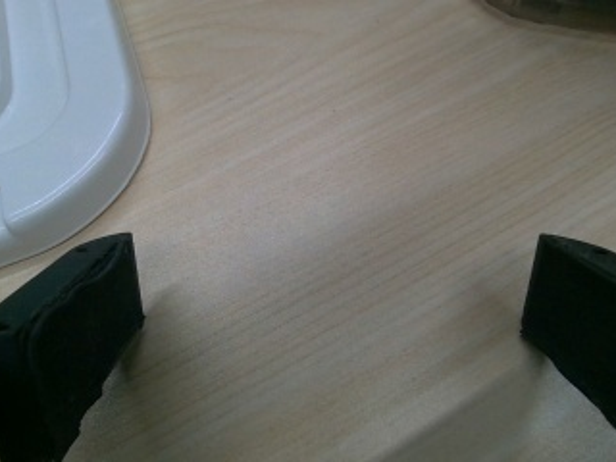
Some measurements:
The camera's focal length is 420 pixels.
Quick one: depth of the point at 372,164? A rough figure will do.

0.12 m

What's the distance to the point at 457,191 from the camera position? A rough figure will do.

0.12 m

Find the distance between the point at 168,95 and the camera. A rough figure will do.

0.13 m

